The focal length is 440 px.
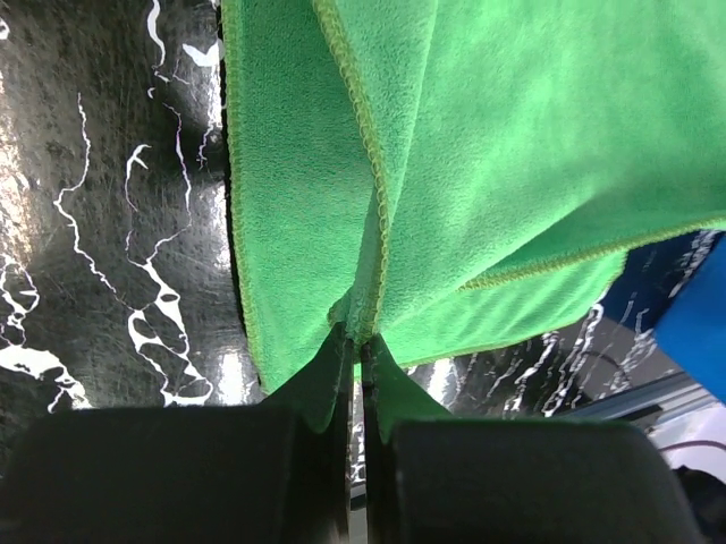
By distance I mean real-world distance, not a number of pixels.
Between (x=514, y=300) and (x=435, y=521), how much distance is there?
0.998ft

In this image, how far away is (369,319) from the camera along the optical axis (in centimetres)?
13.6

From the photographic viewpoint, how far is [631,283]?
389 millimetres

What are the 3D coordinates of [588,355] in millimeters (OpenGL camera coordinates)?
(215, -76, -424)

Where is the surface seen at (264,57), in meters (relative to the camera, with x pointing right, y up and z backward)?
(-0.038, 0.084, -0.169)

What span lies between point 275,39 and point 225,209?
7.2cm

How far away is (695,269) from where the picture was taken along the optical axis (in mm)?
430

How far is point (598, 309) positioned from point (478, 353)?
0.430 feet

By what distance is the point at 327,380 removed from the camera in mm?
91

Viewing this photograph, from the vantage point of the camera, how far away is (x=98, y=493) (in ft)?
0.100

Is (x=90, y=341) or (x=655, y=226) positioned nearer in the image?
(x=90, y=341)

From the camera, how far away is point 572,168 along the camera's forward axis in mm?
227

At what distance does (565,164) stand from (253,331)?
18.2 cm

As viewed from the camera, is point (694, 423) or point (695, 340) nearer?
point (695, 340)

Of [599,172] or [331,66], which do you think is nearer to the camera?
[331,66]

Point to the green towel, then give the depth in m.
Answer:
(511, 149), 0.199 m

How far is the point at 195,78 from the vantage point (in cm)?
16.4

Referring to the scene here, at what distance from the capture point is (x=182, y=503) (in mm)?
30
